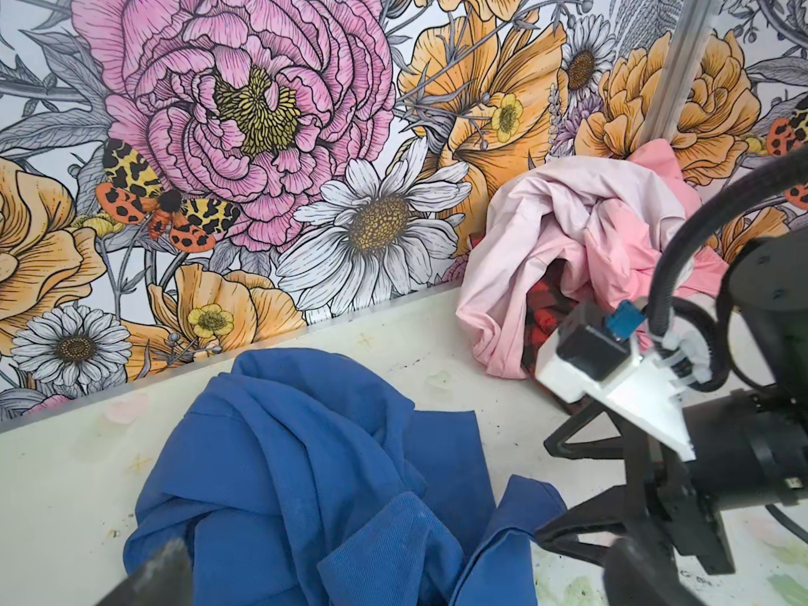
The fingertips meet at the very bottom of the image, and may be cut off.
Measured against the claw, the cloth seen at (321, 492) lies left.
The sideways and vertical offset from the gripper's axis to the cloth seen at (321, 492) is 0.064 metres left and 0.191 metres down.
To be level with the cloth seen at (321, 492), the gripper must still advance 0.202 metres.
